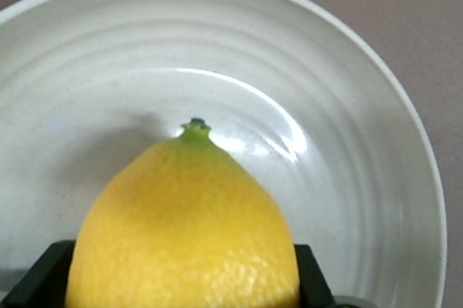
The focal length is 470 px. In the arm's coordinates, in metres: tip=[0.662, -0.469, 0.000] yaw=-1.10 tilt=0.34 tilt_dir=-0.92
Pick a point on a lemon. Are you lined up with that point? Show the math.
Lemon: at (183, 292)
Going straight down, the gripper lands at: (179, 275)
Offset right in the image ≈ -0.016 m
Offset up in the image ≈ 0.020 m (as if seen from straight overhead; perspective puts the point's pixel below the landing spot)
Image right, in the arm's axes = (cos(yaw), sin(yaw)) = (cos(-1.10), sin(-1.10)) = (0.454, -0.891)
Image up, in the arm's axes = (-sin(yaw), cos(yaw)) = (0.891, 0.454)
Move = offset right · image right + offset up · image up = -0.016 · (0.454, -0.891) + 0.020 · (0.891, 0.454) = (0.011, 0.023) m
Target = tip + move = (0.662, -0.469) + (0.011, 0.023) = (0.673, -0.446) m
Length of the move = √(0.011² + 0.023²) = 0.025 m
Lined up (within 0.02 m)? 0.025 ≥ 0.02, so no
